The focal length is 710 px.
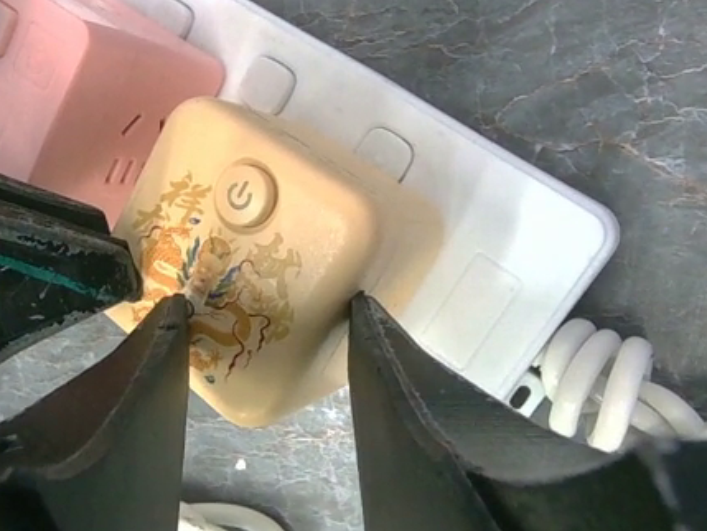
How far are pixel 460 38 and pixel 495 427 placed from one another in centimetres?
15.9

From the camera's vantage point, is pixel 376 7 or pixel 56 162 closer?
pixel 56 162

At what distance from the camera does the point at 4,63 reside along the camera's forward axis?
0.164 m

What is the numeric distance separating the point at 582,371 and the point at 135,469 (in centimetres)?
12.8

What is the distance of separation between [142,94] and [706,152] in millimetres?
148

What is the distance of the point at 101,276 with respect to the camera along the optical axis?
145mm

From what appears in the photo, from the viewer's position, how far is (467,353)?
18.9cm

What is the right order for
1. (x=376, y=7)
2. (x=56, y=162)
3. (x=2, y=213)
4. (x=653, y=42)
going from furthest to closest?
(x=376, y=7) > (x=653, y=42) > (x=56, y=162) > (x=2, y=213)

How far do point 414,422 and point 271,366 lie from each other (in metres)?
0.063

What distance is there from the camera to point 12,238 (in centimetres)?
12.8

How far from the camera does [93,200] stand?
182 mm

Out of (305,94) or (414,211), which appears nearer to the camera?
(414,211)

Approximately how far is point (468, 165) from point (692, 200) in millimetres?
61

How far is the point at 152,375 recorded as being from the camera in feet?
0.323

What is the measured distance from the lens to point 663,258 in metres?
0.201

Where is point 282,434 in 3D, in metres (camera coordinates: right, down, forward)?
(-0.025, 0.057, 0.244)

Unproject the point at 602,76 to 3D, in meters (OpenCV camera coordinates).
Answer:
(0.069, -0.053, 0.203)

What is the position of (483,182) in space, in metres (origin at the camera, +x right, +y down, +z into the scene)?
(0.033, -0.021, 0.185)

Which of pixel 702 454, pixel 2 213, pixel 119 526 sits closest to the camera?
pixel 702 454

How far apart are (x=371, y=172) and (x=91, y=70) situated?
0.240 ft

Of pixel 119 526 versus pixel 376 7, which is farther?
pixel 376 7

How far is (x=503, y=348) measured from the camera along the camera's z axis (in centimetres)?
18.6

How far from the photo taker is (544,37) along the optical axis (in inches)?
8.17
